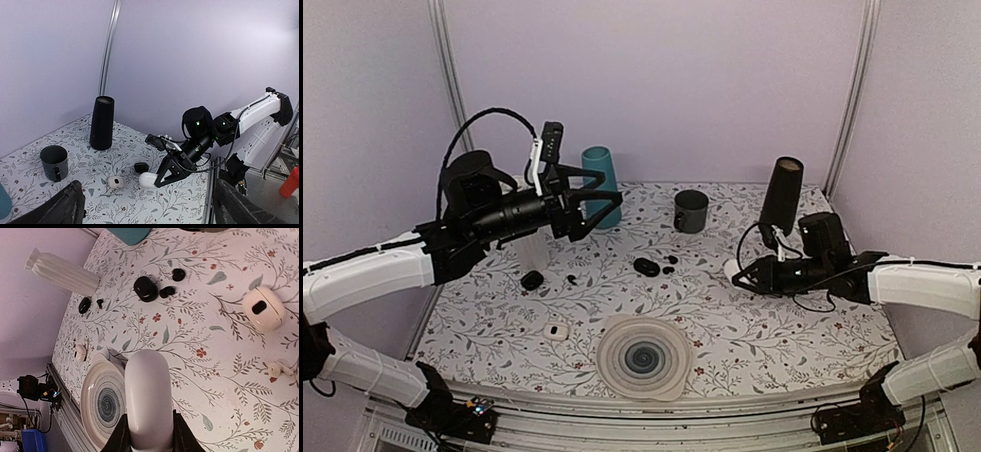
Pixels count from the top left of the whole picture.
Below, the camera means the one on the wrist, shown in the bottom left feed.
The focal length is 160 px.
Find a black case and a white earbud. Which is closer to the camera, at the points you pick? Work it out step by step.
Black case: at (145, 288), depth ≈ 27.9 cm
White earbud: at (279, 368), depth ≈ 12.9 cm
Depths: 12.9 < 27.9
Closer: white earbud
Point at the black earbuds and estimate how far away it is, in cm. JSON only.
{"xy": [178, 274], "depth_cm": 25.3}
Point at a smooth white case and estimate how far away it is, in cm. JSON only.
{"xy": [145, 396], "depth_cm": 7.0}
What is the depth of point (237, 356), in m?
0.174
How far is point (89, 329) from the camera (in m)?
0.435
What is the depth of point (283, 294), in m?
0.145
